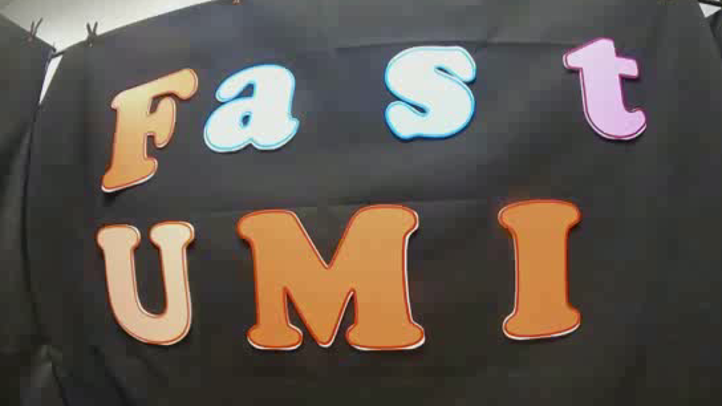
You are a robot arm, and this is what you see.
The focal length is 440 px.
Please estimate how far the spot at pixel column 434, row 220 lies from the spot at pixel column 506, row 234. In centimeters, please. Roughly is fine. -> 14 centimeters
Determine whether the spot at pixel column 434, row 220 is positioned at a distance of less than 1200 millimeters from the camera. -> yes
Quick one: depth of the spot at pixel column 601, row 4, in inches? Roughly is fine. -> 33 inches
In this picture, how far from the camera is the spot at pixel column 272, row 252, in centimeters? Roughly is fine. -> 82 centimeters
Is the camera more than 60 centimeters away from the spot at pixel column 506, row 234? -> yes
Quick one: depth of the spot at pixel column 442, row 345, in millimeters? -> 747 millimeters
